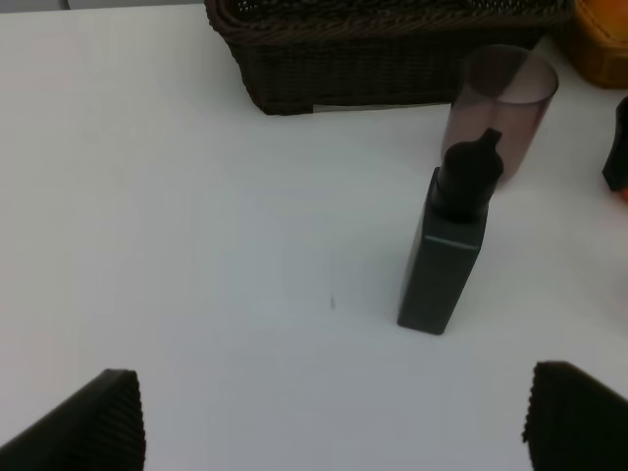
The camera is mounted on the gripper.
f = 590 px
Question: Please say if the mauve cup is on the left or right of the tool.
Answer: right

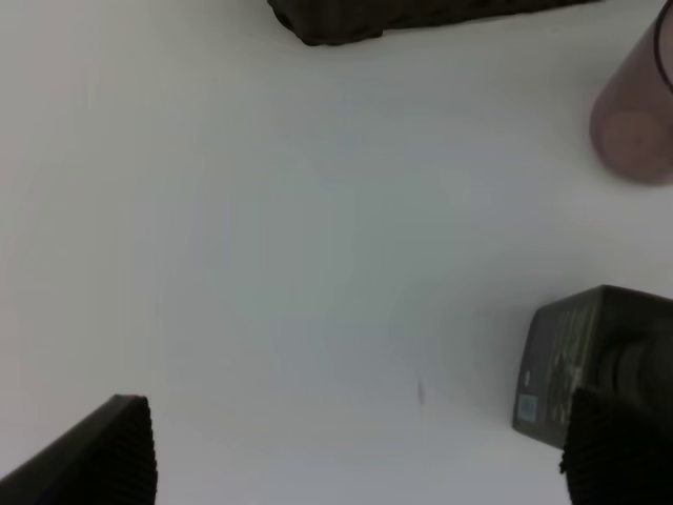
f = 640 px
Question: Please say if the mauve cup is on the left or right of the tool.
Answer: right

